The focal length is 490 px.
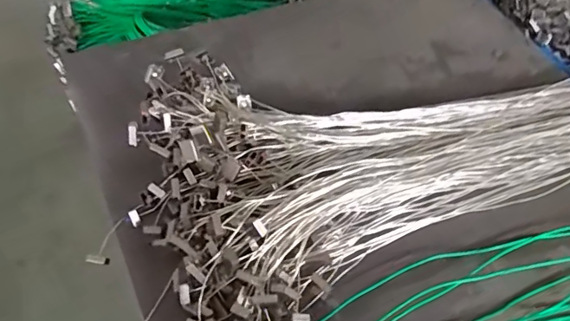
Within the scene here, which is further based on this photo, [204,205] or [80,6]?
[80,6]

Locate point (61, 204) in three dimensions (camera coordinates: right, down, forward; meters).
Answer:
(-0.720, 0.148, 1.719)

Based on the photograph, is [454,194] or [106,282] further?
[106,282]

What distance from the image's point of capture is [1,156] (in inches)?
70.87

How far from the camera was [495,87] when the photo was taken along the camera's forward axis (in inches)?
40.21

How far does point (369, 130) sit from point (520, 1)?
0.62 metres

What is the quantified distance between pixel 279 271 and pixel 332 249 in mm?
86

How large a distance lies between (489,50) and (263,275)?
2.491ft

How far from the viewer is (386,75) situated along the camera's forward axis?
104.1 cm

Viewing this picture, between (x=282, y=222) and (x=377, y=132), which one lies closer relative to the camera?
(x=282, y=222)

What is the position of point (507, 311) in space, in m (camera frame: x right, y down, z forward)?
(0.343, 0.233, 0.700)

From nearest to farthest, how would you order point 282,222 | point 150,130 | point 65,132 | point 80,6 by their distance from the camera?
point 282,222 < point 150,130 < point 80,6 < point 65,132

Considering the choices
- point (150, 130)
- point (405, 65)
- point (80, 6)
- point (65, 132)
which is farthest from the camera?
point (65, 132)

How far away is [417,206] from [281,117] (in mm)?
293

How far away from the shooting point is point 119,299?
1512mm

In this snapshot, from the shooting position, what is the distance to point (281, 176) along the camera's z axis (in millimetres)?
835

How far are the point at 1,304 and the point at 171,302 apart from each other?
1089 mm

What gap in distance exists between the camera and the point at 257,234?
69.6 cm

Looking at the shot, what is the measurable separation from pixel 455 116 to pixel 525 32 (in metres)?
0.44

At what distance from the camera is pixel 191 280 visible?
684 millimetres

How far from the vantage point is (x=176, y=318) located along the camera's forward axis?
70.8 cm

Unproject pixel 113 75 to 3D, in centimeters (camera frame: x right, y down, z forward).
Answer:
(-34.8, -17.5, 108.8)

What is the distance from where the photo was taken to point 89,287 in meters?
1.55
